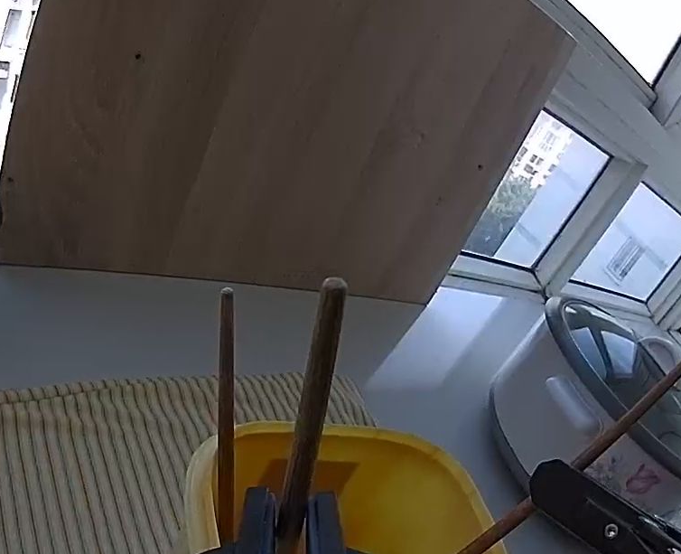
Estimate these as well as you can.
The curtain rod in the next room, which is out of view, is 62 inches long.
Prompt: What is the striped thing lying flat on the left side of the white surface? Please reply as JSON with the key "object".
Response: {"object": "cloth"}

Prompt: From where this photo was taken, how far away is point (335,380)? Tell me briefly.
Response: It's 51.6 centimeters away.

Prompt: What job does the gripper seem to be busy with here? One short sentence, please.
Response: It seems to be moving thin wooden sticks into or out of a plastic container.

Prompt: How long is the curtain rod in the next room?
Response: 62 inches

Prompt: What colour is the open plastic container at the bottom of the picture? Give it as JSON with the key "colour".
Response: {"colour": "yellow"}

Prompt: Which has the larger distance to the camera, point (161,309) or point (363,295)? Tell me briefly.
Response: Point (363,295).

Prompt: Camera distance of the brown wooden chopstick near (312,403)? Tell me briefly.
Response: The brown wooden chopstick near (312,403) sits about 11.0 centimeters away.

